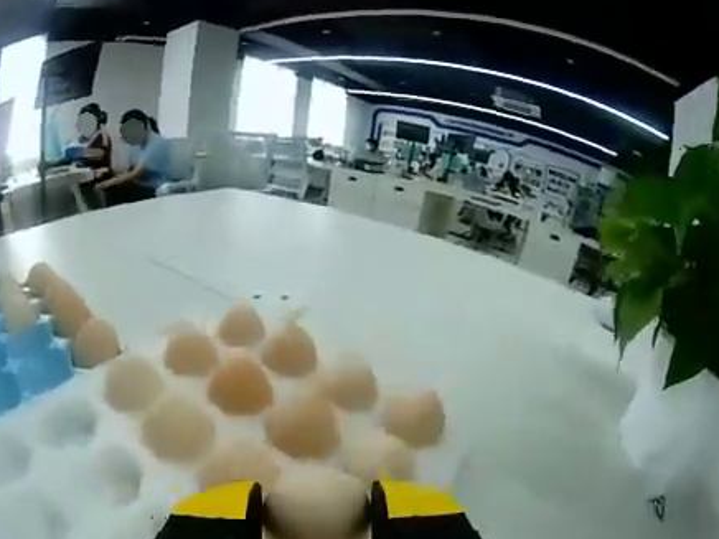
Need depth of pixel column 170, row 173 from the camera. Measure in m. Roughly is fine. 2.1 meters.
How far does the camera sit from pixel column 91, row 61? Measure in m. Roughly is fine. 1.2 meters.
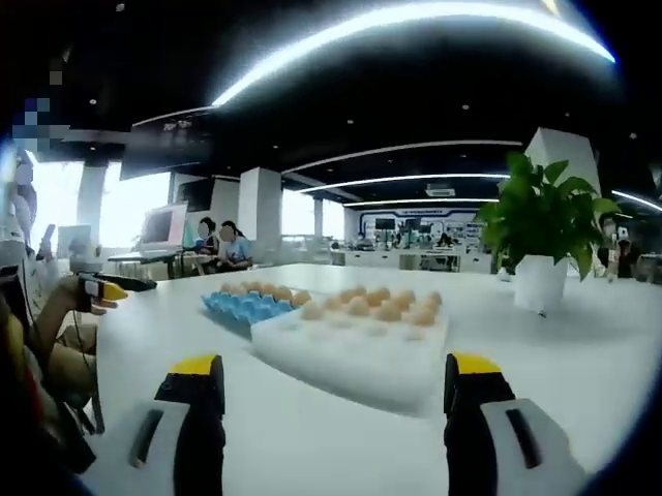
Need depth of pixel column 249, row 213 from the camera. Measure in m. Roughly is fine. 4.5 meters.
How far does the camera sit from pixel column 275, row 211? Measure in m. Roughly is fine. 4.9 meters.
